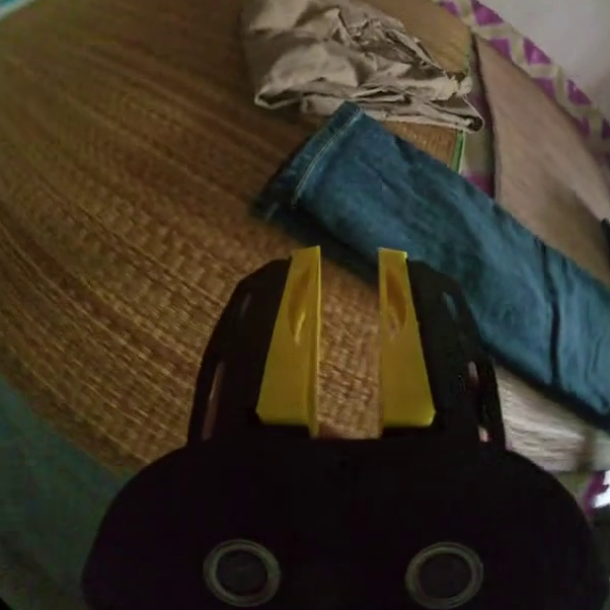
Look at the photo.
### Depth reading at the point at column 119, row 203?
22.2 centimetres

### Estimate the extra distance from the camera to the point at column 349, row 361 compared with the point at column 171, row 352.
4.0 centimetres

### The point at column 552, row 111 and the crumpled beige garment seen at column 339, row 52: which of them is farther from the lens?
the point at column 552, row 111

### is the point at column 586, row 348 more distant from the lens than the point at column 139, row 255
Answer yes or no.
yes

